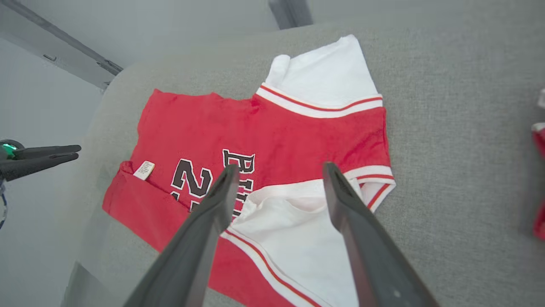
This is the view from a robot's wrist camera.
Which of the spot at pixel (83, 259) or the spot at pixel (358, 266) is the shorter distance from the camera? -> The spot at pixel (358, 266).
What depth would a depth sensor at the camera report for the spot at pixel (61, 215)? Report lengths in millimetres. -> Roughly 506 mm.
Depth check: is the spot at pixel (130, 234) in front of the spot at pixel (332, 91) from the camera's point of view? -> Nope.
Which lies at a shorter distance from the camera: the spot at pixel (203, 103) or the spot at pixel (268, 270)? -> The spot at pixel (268, 270).
